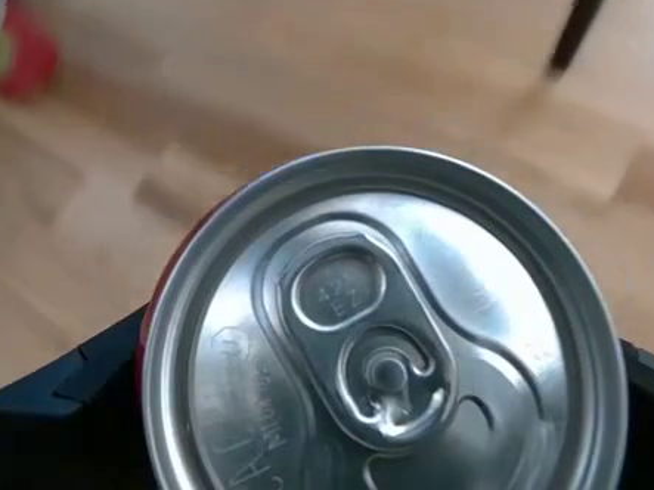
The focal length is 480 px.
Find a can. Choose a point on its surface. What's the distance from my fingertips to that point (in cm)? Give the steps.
Where the fingertips would meet: pixel (351, 306), depth: about 10.9 cm
Can: pixel (378, 349), depth: about 6.4 cm
Ahead = object depth - fingertip depth = 6.4 - 10.9 = -4.5 cm
Right of the fingertips: about -0.1 cm
Down from the fingertips: about -0.2 cm
Total distance = sqrt(ahead^2 + right^2 + down^2) = sqrt((-4.5)^2 + (-0.1)^2 + (-0.2)^2) = 4.5 cm
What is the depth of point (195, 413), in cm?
6.2
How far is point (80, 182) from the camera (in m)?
0.323
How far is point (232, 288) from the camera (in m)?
0.067
